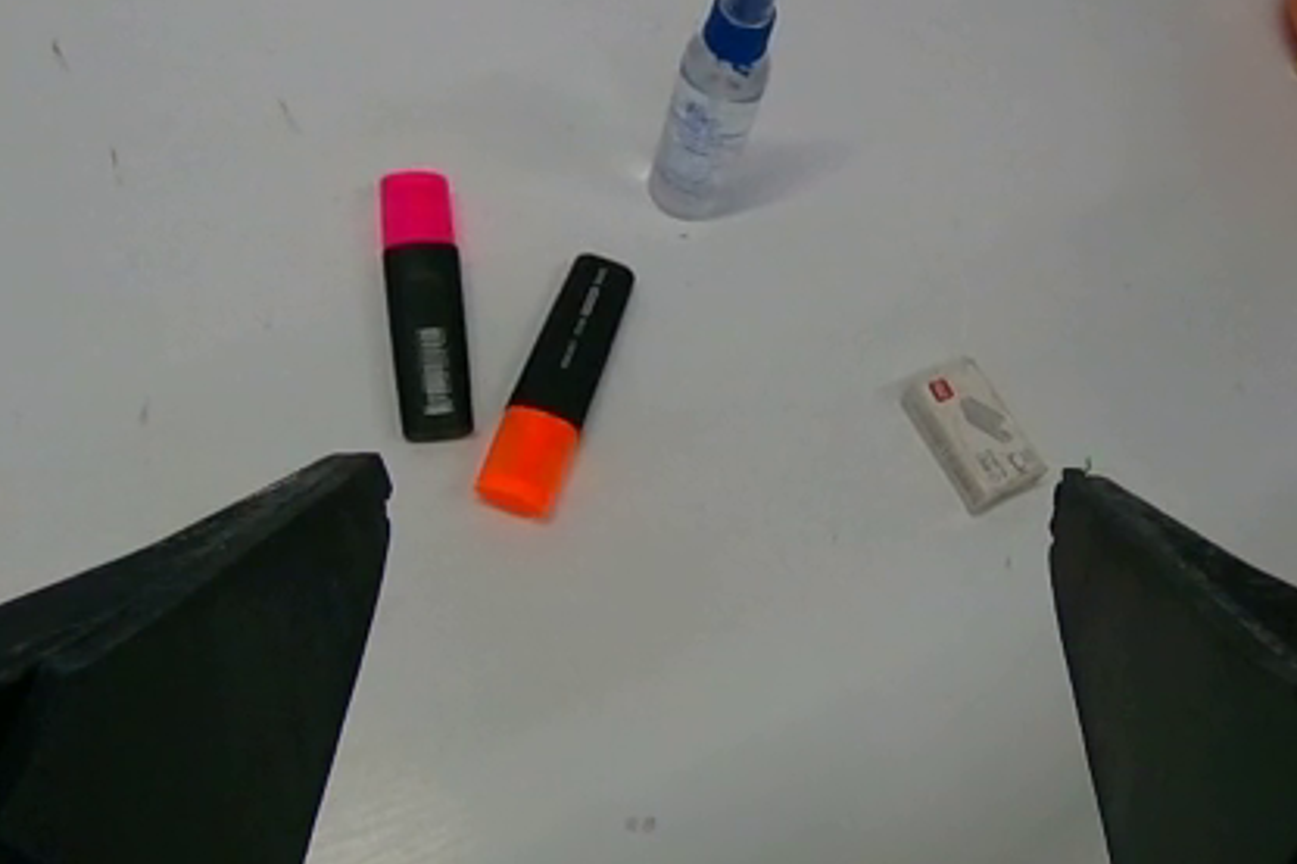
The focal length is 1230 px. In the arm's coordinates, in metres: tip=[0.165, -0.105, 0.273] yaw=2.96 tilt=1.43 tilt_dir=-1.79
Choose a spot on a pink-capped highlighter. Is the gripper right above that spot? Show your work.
Pink-capped highlighter: pixel (419, 216)
Where the gripper would land: (523, 846)
Error right in the image ≈ -0.061 m
Error up in the image ≈ 0.209 m
Image right, in the arm's axes = (cos(yaw), sin(yaw)) = (cos(2.96), sin(2.96)) = (-0.984, 0.181)
Image up, in the arm's axes = (-sin(yaw), cos(yaw)) = (-0.181, -0.984)
Move = error right × image right + error up × image up = -0.061 × (-0.984, 0.181) + 0.209 × (-0.181, -0.984) = (0.022, -0.217) m
Target = tip + move = (0.165, -0.105) + (0.022, -0.217) = (0.187, -0.322) m
Distance to move = √(0.022² + (-0.217)²) = 0.218 m
Lined up (within 0.02 m)? 0.218 ≥ 0.02, so no
